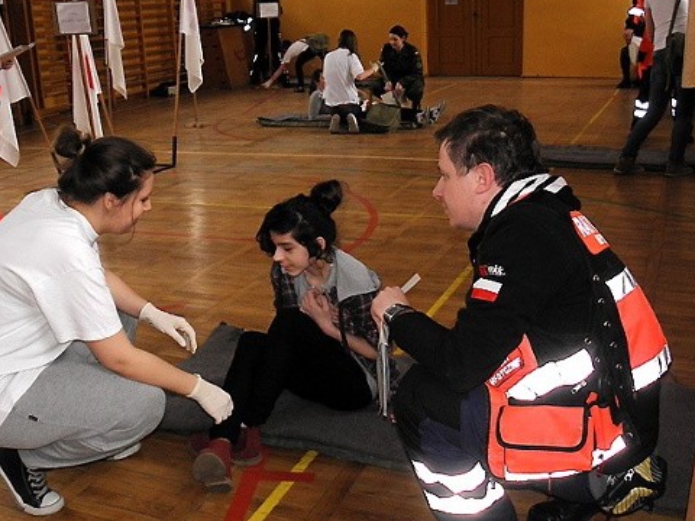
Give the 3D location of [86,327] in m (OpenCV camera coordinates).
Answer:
(-0.66, 0.17, 2.11)

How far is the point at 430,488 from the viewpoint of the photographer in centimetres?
195

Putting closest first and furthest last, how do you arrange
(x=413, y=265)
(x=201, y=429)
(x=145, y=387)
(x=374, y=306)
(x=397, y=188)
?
(x=374, y=306)
(x=145, y=387)
(x=201, y=429)
(x=413, y=265)
(x=397, y=188)

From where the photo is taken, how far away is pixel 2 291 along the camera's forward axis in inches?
84.6

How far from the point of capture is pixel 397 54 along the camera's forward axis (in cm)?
961

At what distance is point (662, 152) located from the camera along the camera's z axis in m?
6.79

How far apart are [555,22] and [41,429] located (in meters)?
12.8

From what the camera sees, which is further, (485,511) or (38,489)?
(38,489)

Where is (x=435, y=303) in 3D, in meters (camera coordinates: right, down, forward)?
(0.41, 0.20, 3.84)

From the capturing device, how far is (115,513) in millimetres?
2402

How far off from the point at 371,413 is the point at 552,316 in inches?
47.1

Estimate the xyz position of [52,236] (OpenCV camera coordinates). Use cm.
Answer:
(-74, -6, 209)

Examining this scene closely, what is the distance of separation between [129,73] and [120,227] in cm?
1123

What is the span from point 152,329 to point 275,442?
119 centimetres

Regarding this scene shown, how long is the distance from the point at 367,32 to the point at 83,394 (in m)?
13.5

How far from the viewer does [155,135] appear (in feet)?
30.5

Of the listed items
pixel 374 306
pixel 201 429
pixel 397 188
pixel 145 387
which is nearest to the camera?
pixel 374 306

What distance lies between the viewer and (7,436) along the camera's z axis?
2.25 meters

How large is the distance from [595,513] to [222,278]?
253 centimetres

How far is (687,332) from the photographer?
344 centimetres

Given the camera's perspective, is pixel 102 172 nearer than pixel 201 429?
Yes

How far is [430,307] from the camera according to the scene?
379 centimetres

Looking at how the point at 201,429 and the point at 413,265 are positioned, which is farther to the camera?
the point at 413,265
